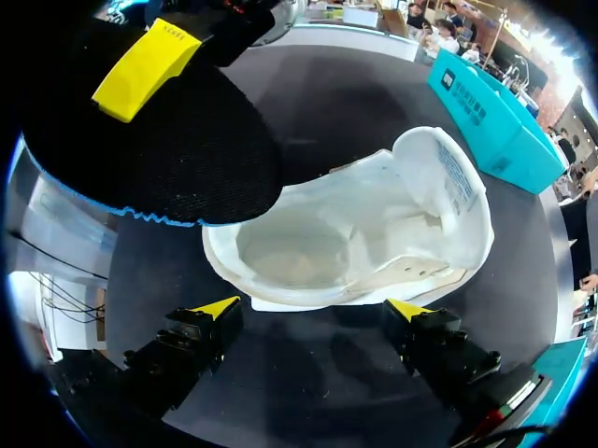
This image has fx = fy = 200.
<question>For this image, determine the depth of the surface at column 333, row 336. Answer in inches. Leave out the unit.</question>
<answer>6.9</answer>
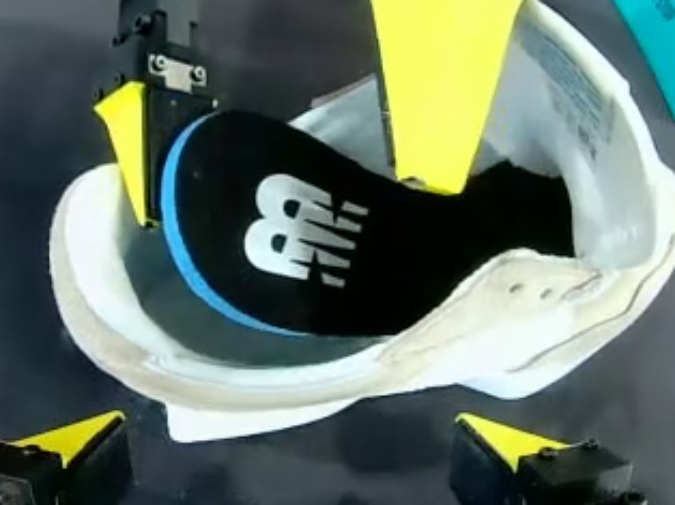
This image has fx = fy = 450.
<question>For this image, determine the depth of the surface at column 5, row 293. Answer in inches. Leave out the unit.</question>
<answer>7.6</answer>
